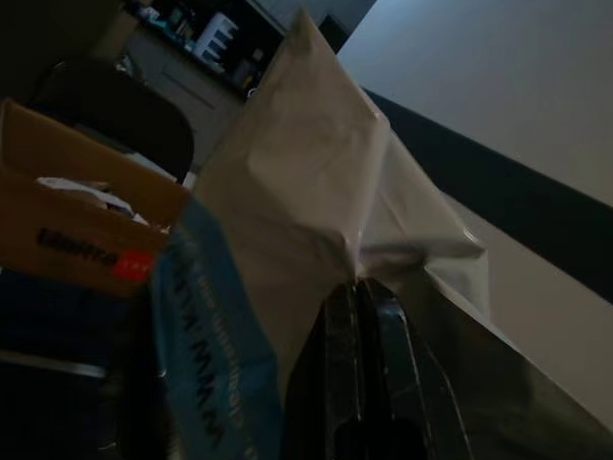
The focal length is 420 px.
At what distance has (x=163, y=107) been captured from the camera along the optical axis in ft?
2.99

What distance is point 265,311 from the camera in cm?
11.9

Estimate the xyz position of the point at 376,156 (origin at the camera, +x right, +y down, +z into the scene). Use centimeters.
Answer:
(2.1, -2.2, 12.2)

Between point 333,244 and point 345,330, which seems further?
point 333,244

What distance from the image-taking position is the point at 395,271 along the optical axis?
121mm

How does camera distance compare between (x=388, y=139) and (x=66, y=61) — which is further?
(x=66, y=61)

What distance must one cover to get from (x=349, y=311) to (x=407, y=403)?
2.6 cm

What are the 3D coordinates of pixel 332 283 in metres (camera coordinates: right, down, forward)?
(0.007, 0.014, 0.108)

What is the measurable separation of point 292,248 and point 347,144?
0.04 metres

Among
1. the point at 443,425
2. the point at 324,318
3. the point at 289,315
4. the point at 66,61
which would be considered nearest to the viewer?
the point at 443,425

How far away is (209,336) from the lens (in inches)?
5.13

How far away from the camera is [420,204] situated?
127 mm

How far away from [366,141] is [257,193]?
3.6 centimetres

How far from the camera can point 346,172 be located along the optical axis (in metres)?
0.12

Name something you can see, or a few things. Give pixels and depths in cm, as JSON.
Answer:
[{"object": "wrapper", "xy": [309, 216], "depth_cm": 11.2}]

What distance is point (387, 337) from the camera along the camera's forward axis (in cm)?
7.8

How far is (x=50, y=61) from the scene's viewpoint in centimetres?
90.0

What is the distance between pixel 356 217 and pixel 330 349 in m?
0.04
